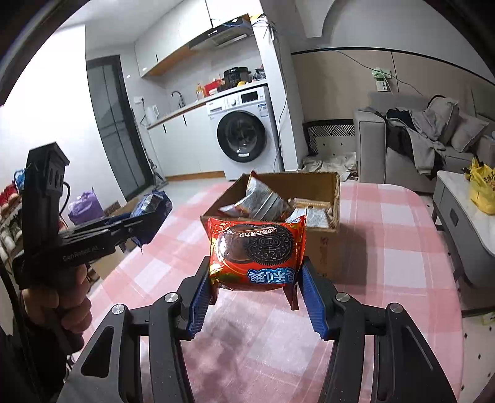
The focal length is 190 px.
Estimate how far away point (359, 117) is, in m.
1.106
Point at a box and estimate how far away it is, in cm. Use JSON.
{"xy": [322, 186], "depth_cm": 35.2}
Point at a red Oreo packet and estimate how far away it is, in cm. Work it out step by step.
Pixel: (251, 255)
Edge pixels: (209, 264), (301, 262)
Span in the image = sqrt((301 - 209)^2 + (264 - 262)^2) = 92 px
Real span: about 5.1 cm
Distance = focal length * real span / span in the image = 190 * 5.1 / 92 = 10.5 cm
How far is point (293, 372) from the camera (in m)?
0.166
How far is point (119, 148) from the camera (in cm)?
207.5
